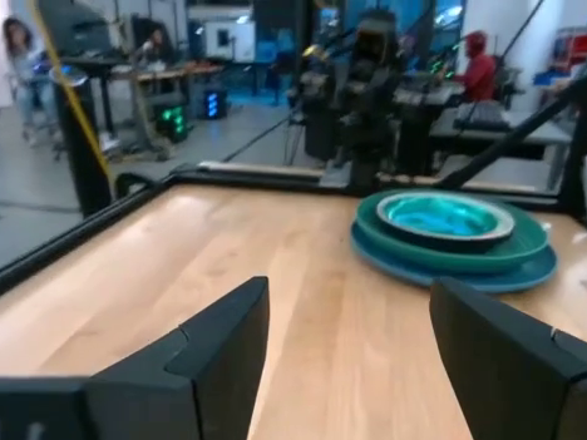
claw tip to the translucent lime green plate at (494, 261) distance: 0.403 m
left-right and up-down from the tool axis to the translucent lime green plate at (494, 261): right by 0.195 m; down by 0.136 m
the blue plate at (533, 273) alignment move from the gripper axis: right by 0.246 m; down by 0.154 m
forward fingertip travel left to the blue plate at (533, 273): 0.329 m
